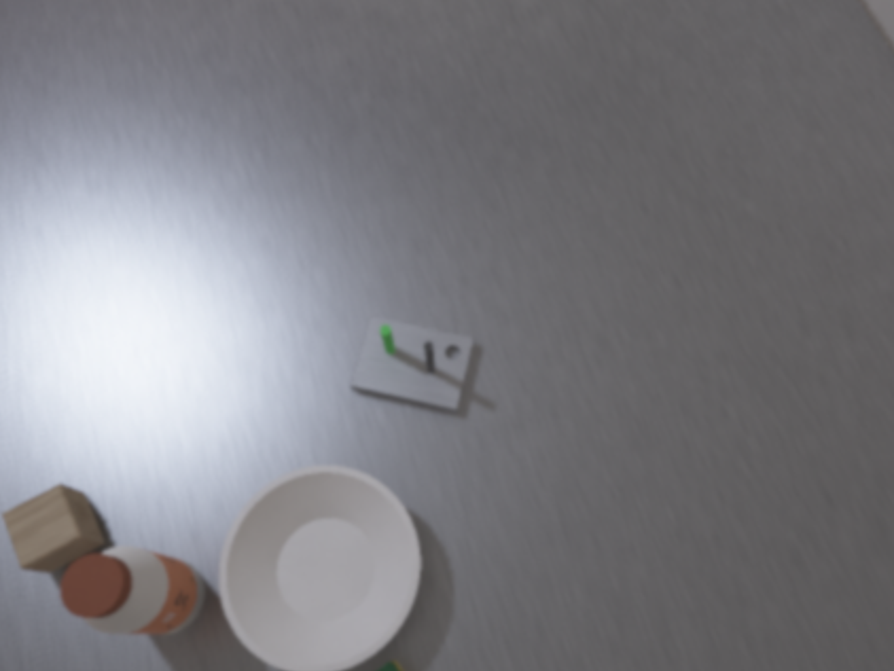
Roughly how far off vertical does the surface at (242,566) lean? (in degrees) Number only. 44
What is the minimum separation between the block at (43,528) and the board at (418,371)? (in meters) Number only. 0.179
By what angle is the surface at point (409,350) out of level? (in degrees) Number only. 0
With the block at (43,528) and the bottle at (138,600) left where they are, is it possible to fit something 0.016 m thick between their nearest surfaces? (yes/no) Yes.
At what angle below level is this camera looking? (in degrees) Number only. 70
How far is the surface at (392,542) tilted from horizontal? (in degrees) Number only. 45
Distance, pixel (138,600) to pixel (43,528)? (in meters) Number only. 0.107
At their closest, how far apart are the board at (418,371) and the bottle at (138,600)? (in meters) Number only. 0.147
